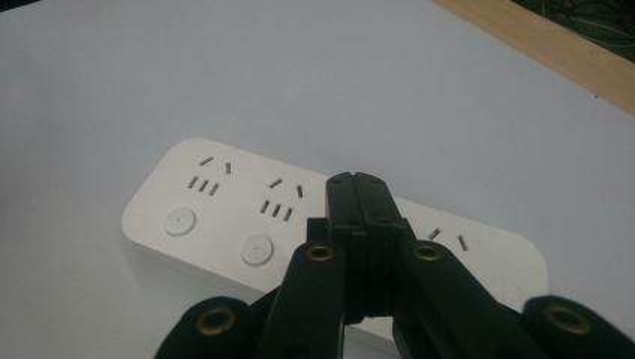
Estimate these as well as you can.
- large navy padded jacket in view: False.
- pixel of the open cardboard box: Not visible.
